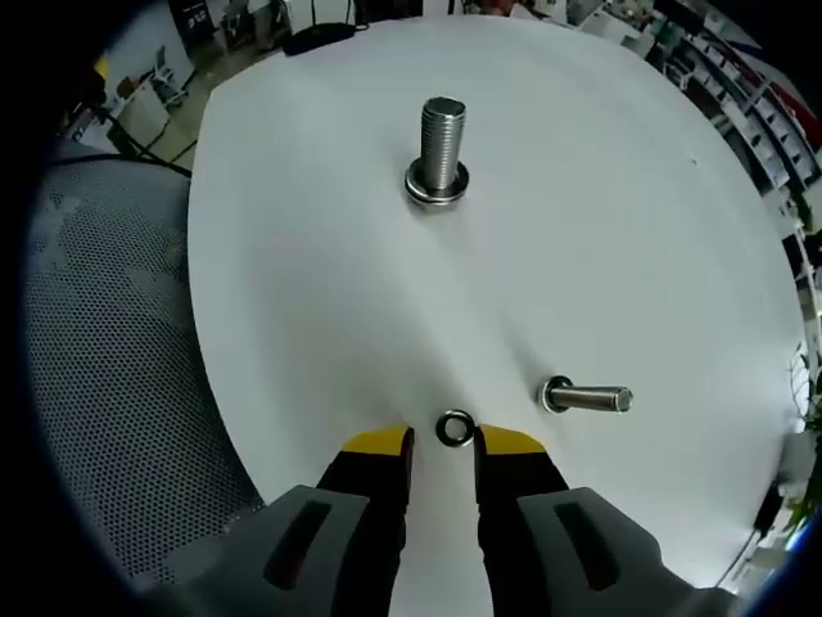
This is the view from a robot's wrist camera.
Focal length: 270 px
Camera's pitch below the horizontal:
75°
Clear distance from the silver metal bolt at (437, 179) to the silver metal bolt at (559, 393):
0.105 m
